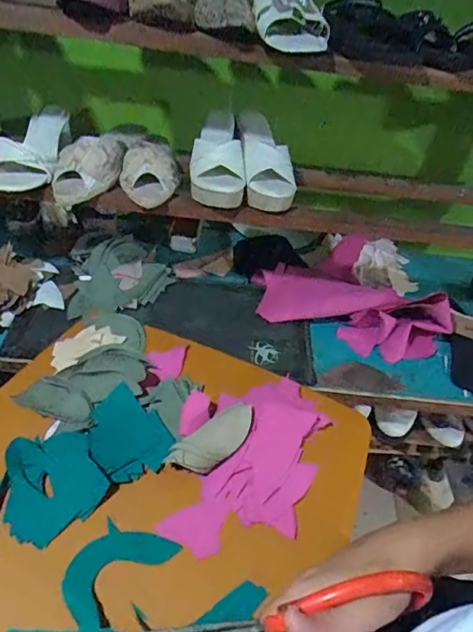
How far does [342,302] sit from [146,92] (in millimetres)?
606

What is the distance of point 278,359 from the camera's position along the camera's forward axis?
87.9cm

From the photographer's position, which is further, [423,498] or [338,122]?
[423,498]

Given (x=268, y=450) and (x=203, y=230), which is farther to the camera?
(x=203, y=230)

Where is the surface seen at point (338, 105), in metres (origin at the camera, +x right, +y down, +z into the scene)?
(0.192, -0.396, 0.903)

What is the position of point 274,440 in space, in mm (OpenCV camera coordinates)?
(49, 160, 619)

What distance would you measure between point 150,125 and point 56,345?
2.012 ft

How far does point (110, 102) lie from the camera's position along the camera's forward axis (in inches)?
41.97

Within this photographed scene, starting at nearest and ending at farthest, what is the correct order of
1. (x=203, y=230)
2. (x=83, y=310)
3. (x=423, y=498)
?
(x=83, y=310)
(x=203, y=230)
(x=423, y=498)

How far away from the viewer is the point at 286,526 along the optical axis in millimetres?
546

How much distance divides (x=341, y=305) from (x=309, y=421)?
0.369 meters

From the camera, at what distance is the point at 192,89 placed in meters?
0.983

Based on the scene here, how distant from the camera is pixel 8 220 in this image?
1.090 metres

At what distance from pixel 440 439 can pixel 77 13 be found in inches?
40.76

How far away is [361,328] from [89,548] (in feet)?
2.146

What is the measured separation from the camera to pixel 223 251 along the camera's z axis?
1157 mm

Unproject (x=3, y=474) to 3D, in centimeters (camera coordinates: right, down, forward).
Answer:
(-26.7, 18.2, 55.1)

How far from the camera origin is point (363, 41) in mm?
729

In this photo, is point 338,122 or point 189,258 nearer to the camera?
point 338,122

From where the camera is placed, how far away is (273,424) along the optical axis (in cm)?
63.1

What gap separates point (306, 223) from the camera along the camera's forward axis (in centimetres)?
76.9

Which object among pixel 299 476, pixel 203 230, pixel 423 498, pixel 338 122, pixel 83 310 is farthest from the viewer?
pixel 423 498

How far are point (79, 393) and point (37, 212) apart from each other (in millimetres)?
598
